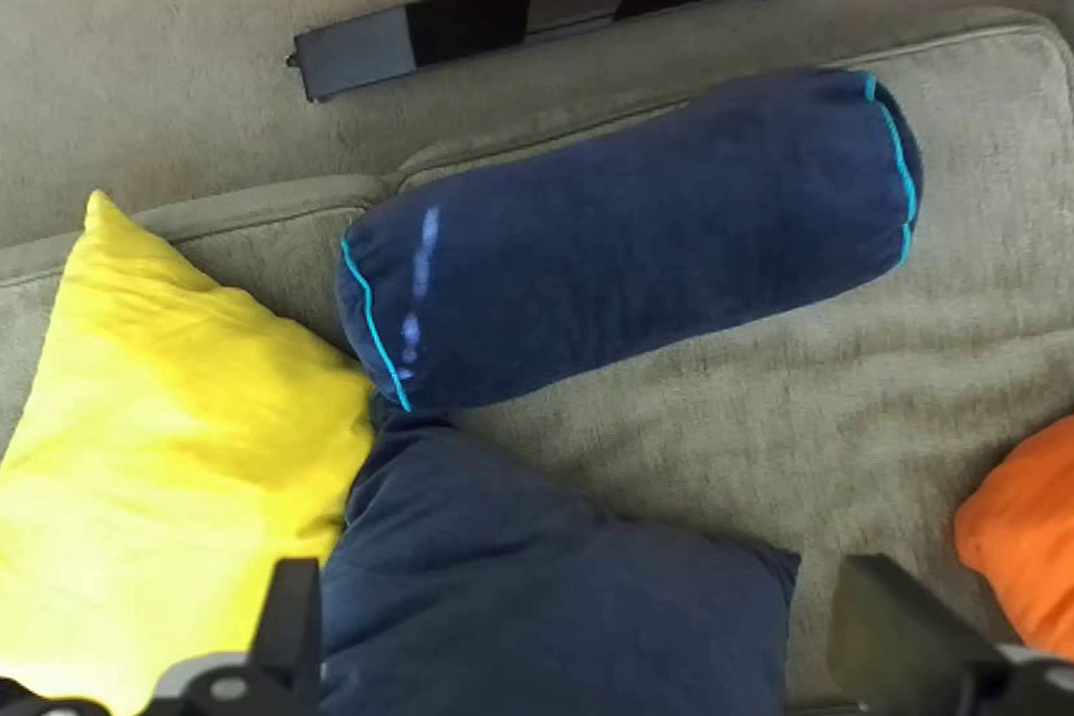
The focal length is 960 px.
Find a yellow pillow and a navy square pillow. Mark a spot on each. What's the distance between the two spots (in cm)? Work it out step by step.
Yellow pillow: at (173, 464), depth ≈ 73.6 cm
Navy square pillow: at (554, 634), depth ≈ 67.3 cm
Difference in the image plane ≈ 30.7 cm
Depth difference = 73.6 - 67.3 = 6.3 cm
Total distance = √(difference in the image plane² + depth difference²) = √(30.7² + 6.3²) = 31.3 cm
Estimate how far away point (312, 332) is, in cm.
81.3
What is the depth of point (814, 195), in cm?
64.7
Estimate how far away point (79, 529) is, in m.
0.758
